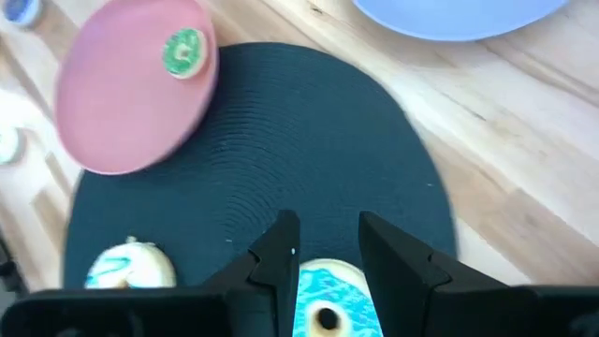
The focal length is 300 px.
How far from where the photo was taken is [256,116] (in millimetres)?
281

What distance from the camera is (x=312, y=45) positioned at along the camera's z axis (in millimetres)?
278

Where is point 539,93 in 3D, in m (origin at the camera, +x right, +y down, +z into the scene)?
(0.175, -0.057, 0.219)

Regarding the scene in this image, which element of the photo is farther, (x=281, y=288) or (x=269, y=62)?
(x=269, y=62)

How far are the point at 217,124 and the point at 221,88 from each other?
0.119 feet

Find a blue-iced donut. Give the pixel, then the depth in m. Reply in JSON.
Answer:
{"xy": [322, 309], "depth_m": 0.213}

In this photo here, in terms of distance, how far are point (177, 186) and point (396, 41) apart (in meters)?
0.240

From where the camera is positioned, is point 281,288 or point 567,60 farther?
point 567,60

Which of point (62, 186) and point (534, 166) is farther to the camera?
point (62, 186)

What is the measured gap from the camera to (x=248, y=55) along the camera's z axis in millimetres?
294

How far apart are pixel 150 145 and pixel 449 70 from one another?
0.272 m

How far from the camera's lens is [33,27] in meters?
0.401

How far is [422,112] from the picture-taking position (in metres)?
0.241

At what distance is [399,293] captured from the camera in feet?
0.240

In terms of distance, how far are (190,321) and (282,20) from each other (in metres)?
0.303

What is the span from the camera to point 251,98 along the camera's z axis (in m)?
0.286

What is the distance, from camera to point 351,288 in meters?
0.208

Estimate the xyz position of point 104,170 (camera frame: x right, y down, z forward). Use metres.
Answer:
(-0.182, 0.000, 0.282)
